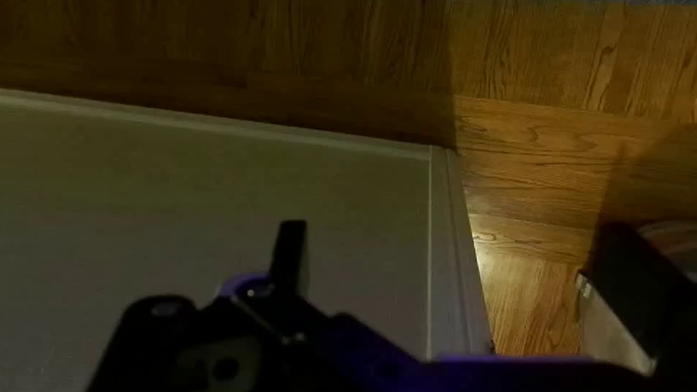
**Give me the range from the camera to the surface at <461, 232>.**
86 cm

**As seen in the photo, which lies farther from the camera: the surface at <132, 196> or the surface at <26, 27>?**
the surface at <26, 27>

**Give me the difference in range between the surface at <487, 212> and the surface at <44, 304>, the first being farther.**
94 cm

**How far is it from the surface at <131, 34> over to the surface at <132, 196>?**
78 cm

